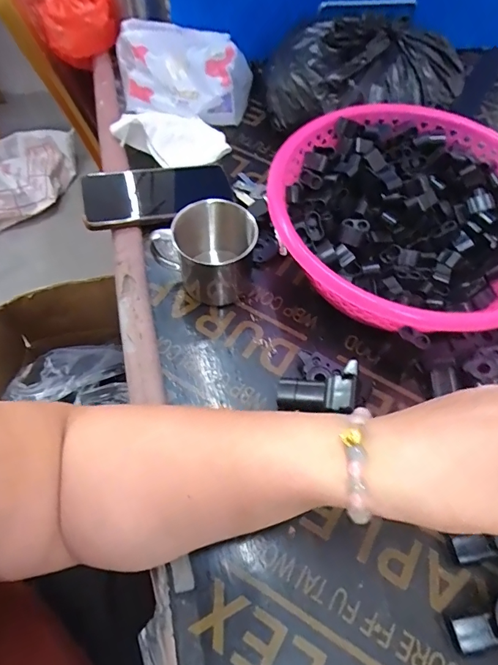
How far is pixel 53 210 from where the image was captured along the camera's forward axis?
1.383 m

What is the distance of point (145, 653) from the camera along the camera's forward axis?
29.2cm

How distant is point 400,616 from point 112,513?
0.215 meters

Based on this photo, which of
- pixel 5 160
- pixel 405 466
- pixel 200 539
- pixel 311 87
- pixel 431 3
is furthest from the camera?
pixel 5 160

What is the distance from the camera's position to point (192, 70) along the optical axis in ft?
1.659

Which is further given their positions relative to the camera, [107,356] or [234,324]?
[107,356]

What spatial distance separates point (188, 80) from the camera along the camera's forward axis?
1.727 feet

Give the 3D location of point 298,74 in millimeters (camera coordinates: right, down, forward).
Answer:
(57, -294, 486)

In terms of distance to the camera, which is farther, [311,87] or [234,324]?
[311,87]

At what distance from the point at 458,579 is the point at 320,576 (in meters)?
0.102

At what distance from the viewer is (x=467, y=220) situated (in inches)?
16.62

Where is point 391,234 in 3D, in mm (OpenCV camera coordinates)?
(142, -97, 425)

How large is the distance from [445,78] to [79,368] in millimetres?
601

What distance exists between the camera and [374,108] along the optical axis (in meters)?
0.437

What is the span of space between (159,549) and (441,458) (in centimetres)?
18.5

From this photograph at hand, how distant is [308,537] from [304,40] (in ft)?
1.718

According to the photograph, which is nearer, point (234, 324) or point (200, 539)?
point (200, 539)

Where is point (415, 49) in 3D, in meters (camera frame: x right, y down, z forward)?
(0.193, -0.329, 0.497)

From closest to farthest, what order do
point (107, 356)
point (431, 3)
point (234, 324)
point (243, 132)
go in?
point (234, 324) → point (243, 132) → point (107, 356) → point (431, 3)

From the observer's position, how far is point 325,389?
34.7 cm

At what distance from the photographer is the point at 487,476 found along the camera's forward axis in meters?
0.211

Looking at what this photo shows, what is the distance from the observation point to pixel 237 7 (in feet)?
2.363

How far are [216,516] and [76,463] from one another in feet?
0.317
